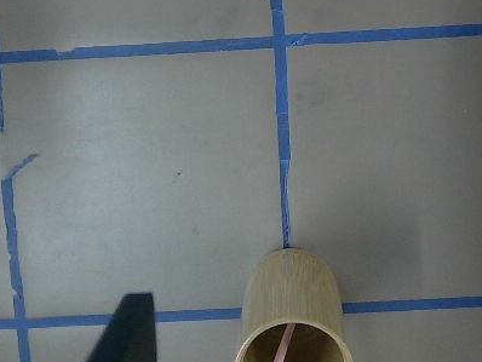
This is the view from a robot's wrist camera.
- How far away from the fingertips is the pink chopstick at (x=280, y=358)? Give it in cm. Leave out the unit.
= 29
